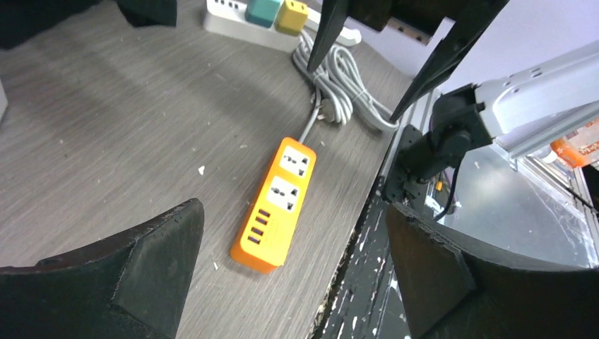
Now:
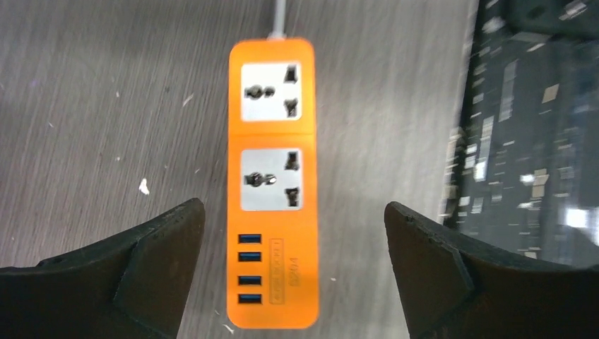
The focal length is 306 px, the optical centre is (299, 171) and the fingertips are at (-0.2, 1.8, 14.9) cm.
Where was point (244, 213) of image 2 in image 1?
[266, 201]
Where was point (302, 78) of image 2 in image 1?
[308, 165]
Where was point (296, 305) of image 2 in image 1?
[275, 252]
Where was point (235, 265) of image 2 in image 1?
[252, 221]
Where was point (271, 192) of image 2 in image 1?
[281, 199]
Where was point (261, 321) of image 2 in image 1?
[255, 252]
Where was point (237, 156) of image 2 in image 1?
[271, 177]
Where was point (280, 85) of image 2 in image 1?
[299, 162]
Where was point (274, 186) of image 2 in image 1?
[283, 197]
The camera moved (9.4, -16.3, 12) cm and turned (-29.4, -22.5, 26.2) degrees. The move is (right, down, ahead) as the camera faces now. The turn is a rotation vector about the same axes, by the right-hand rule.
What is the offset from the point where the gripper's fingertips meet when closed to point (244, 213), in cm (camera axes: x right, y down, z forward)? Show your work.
Match in image 1: (266, 201)
Lens distortion: small
With the camera's turn undone = (266, 201) rotated by (29.4, 22.5, -26.2) degrees = (369, 21)
Disparity in y = 21 − 213 = -192 px
Pixels from centre = 21 − 171 = -150 px
Depth = (focal length × move down − pixels from centre × move ahead) ÷ disparity = (306 × (-16.3) − (-150) × 12) ÷ (-192) = (-4987.8 − (-1800)) ÷ (-192) = -3187.8 ÷ (-192) = 16.6 cm
Right of the camera = (x − centre x) × depth ÷ focal length = (244 − 299) × 16.6 ÷ 306 = -3.0 cm
Down from the camera = (y − centre y) × depth ÷ focal length = (213 − 171) × 16.6 ÷ 306 = 2.3 cm
Offset = (right, down, depth) − fingertips = (-3.0, 2.3, 16.6) − (-0.2, 1.8, 14.9) = (-2.8, 0.5, 1.7) cm
Between the fingers? maybe
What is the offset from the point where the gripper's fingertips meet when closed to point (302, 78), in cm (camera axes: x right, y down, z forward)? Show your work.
Match in image 1: (308, 165)
Lens distortion: small
With the camera's turn undone = (308, 165) rotated by (29.4, 22.5, -26.2) degrees = (399, -53)
Disparity in y = -53 − 78 = -131 px
Pixels from centre = -53 − 171 = -224 px
Depth = (focal length × move down − pixels from centre × move ahead) ÷ disparity = (306 × (-16.3) − (-224) × 12) ÷ (-131) = (-4987.8 − (-2688)) ÷ (-131) = -2299.8 ÷ (-131) = 17.6 cm
Right of the camera = (x − centre x) × depth ÷ focal length = (302 − 299) × 17.6 ÷ 306 = 0.2 cm
Down from the camera = (y − centre y) × depth ÷ focal length = (78 − 171) × 17.6 ÷ 306 = -5.3 cm
Offset = (right, down, depth) − fingertips = (0.2, -5.3, 17.6) − (-0.2, 1.8, 14.9) = (0.4, -7.1, 2.7) cm
Between the fingers? no
